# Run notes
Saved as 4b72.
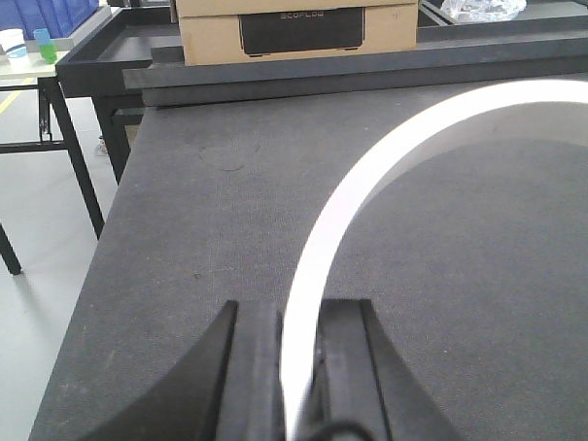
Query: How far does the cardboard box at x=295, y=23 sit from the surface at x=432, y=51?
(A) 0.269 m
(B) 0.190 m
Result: A
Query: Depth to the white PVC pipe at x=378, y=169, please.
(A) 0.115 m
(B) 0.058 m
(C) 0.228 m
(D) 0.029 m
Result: A
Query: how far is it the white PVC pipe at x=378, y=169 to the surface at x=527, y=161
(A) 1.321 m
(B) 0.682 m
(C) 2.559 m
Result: B
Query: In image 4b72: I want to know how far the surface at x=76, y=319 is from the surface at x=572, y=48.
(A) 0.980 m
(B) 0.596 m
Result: A
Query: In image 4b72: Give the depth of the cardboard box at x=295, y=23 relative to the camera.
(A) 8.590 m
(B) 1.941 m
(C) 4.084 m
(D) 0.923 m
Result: D
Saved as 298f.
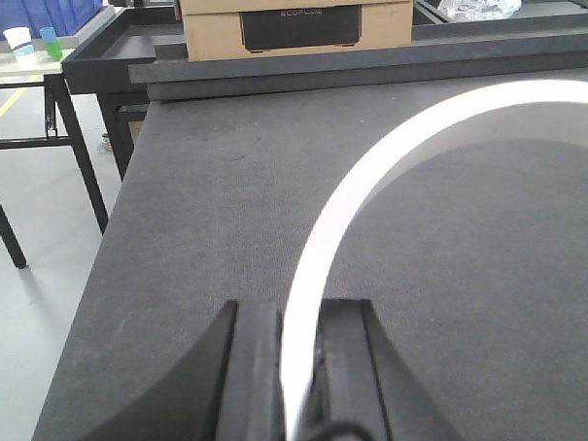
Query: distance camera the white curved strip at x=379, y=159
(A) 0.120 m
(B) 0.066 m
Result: A
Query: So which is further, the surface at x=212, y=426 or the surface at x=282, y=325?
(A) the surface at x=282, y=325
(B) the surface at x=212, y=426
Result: A
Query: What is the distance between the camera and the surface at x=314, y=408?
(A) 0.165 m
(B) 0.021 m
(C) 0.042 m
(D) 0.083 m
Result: D
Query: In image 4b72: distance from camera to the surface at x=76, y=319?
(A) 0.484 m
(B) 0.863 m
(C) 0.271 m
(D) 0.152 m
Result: A
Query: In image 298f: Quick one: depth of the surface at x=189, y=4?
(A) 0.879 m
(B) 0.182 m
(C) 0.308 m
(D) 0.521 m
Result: A
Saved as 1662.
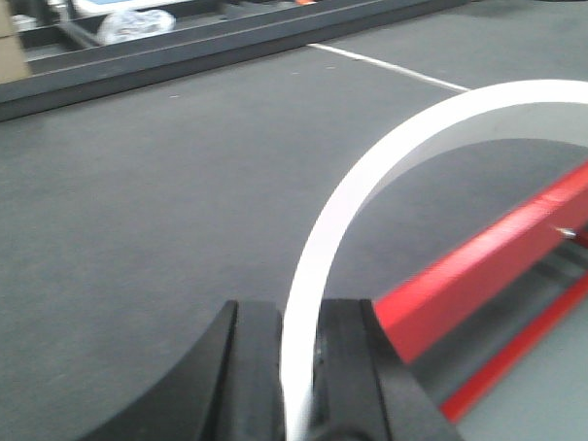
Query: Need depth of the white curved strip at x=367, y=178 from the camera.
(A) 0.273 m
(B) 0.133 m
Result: B
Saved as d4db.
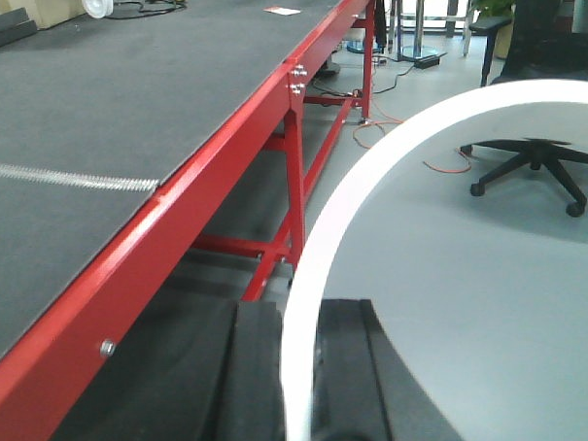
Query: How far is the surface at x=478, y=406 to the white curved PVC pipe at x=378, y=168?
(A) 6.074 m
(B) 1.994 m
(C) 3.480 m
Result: B
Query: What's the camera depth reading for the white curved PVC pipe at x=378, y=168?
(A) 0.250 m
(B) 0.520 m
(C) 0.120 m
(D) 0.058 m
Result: C
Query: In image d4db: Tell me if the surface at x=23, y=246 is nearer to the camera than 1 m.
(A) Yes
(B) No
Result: A
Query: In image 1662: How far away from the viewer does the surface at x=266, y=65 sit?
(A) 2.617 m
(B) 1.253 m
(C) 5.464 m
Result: B
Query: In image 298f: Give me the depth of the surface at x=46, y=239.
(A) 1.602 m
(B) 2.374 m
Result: B
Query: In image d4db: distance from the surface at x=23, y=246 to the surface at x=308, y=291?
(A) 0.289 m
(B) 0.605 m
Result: B
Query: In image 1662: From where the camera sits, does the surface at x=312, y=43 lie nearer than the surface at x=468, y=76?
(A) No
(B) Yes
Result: A
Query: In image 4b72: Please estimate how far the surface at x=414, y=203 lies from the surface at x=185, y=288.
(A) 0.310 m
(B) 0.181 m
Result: A
